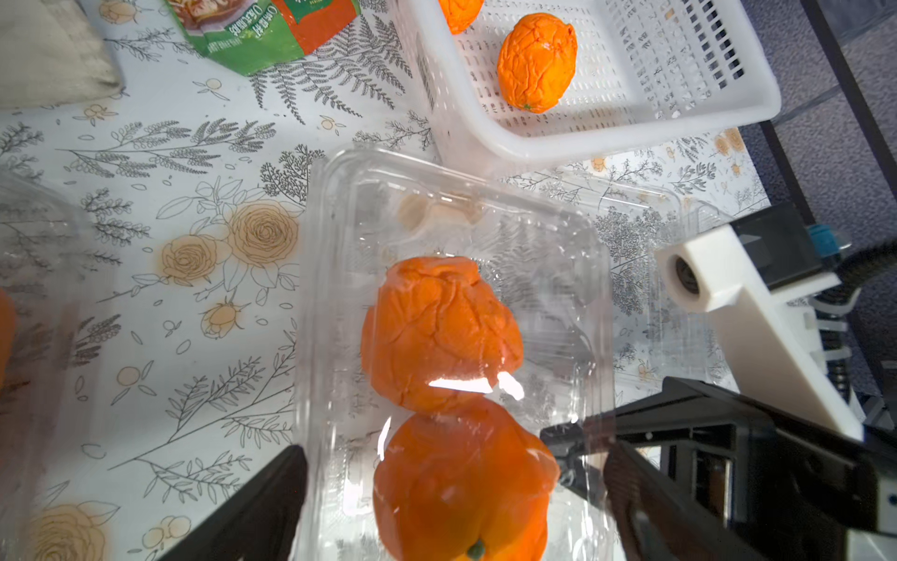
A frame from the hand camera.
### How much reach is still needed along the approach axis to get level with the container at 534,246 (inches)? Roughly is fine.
8 in.

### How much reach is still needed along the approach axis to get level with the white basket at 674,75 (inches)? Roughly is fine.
13 in.

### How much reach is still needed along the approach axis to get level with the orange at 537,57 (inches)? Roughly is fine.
9 in.

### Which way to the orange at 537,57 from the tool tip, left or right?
Right.

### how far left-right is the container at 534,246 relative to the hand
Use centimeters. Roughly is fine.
Right 7 cm.

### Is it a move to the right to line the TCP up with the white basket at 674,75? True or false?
True.

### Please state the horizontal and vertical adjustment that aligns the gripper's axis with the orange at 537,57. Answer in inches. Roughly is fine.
Right 3 in, up 5 in.

